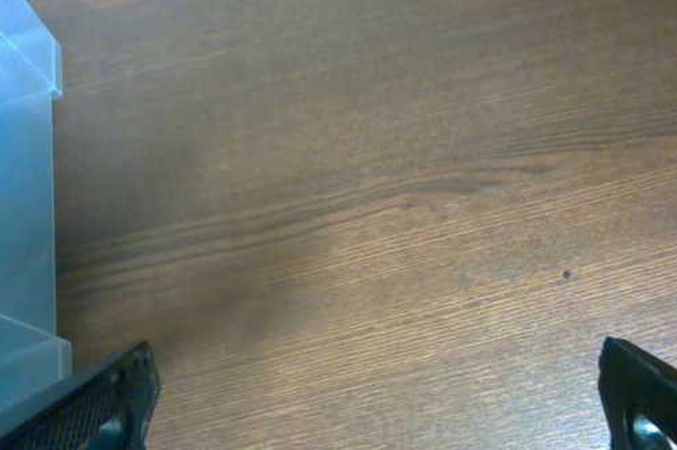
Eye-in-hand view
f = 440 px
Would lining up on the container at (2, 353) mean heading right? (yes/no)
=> No
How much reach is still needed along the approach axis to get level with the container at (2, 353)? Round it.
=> 11 cm from the fingertips.
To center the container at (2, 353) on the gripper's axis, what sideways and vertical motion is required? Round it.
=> You'd move 20 cm to the left and 10 cm down.
